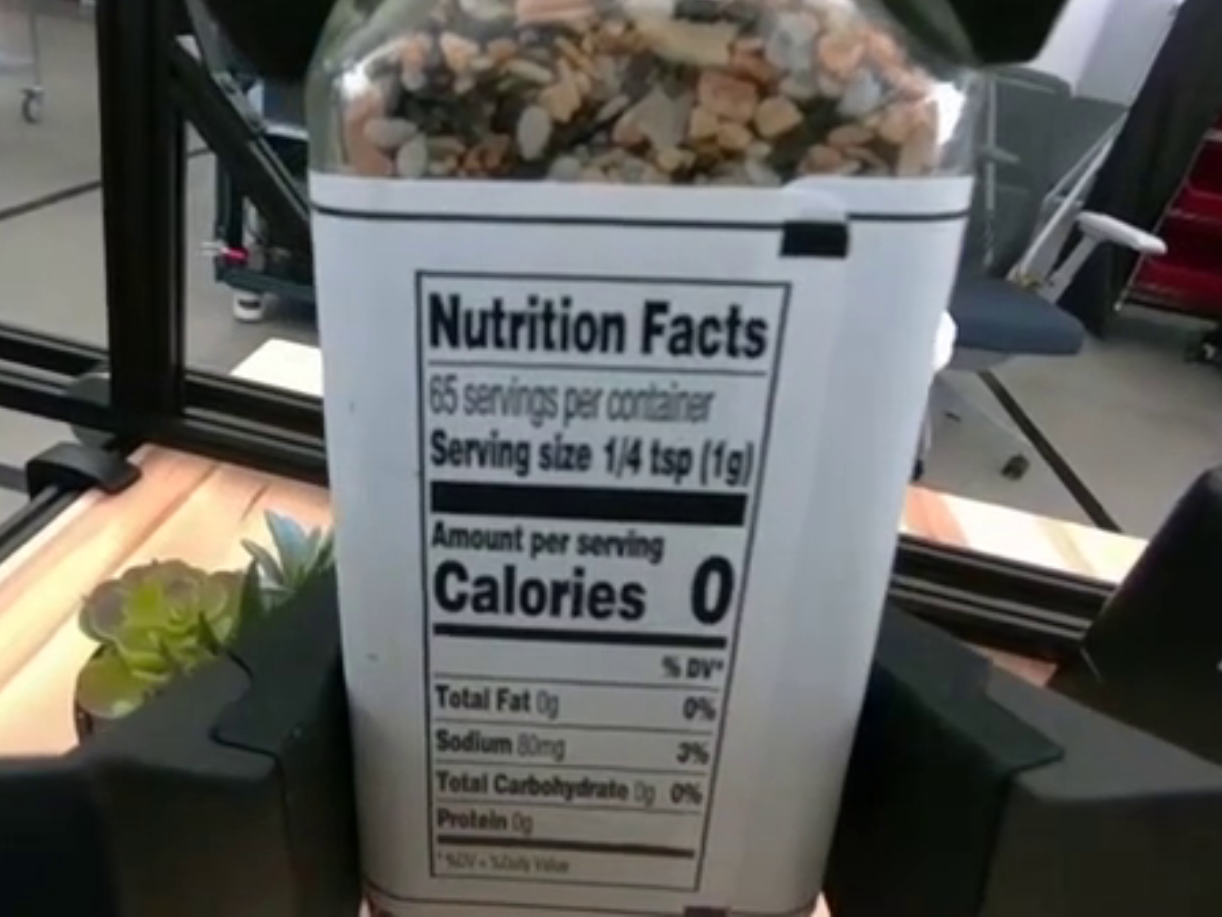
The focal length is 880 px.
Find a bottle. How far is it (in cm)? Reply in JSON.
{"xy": [640, 126], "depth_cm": 5.6}
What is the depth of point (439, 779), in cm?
7.4
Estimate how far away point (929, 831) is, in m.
0.068
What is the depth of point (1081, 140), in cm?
328.1
